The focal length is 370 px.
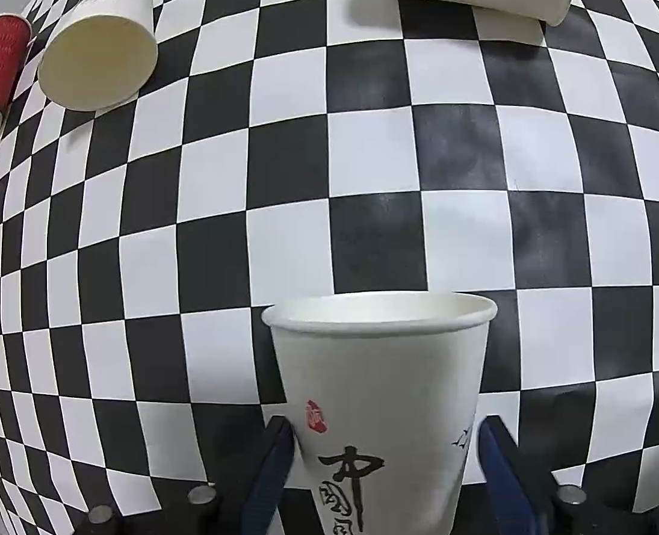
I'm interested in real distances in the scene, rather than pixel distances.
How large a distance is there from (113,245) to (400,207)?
0.146 meters

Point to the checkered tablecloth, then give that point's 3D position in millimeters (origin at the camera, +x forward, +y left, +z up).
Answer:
(561, 253), at (129, -93, 9)

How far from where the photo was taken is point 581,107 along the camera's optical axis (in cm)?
13.1

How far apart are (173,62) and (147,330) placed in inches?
5.83

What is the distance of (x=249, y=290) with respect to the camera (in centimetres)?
15.4

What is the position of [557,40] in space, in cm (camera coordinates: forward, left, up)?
(13.5, -10.7, 12.2)

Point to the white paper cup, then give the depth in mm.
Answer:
(381, 428), 83 mm

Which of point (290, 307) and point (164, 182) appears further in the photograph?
point (164, 182)

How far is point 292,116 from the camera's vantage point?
157 millimetres

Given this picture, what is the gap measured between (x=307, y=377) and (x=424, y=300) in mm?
63

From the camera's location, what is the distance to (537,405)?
0.410ft

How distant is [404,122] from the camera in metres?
0.146

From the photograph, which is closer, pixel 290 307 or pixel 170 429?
pixel 290 307

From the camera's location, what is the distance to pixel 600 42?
0.130m

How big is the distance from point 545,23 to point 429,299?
0.523 ft

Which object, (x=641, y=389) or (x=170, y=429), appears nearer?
(x=641, y=389)

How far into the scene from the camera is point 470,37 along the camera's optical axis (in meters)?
0.144

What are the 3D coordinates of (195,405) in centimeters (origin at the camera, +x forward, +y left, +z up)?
(15.6, 6.4, -6.1)

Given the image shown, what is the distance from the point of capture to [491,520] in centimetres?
12.5
